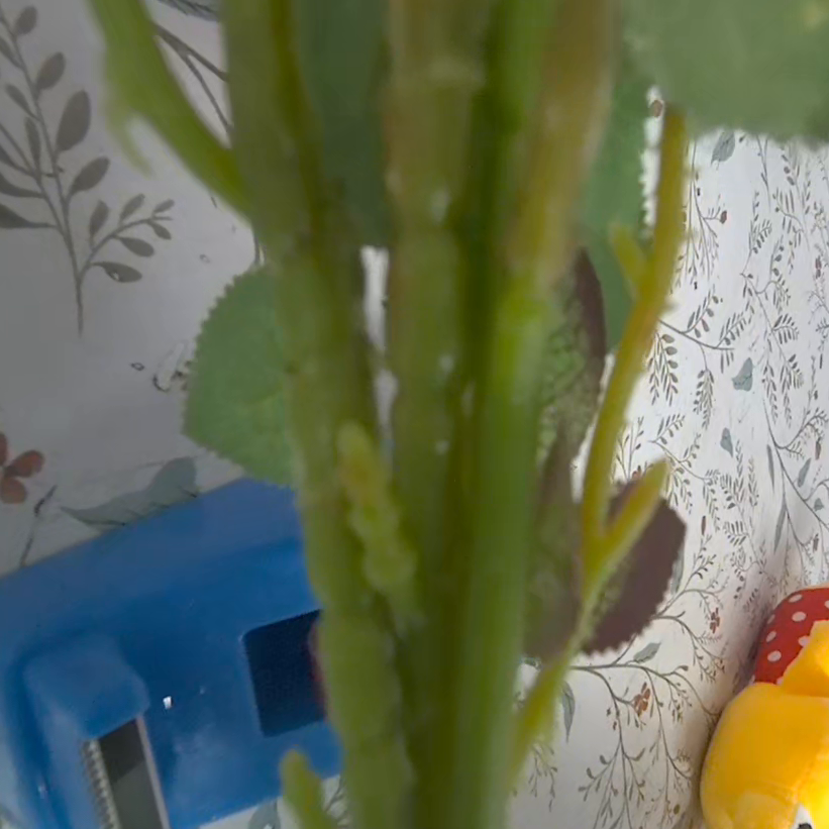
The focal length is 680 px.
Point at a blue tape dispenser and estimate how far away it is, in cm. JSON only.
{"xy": [132, 657], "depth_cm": 11.5}
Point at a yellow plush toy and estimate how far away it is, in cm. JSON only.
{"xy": [792, 770], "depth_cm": 34.0}
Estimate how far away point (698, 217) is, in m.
0.313
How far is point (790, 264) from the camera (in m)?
0.412
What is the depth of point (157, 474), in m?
0.140
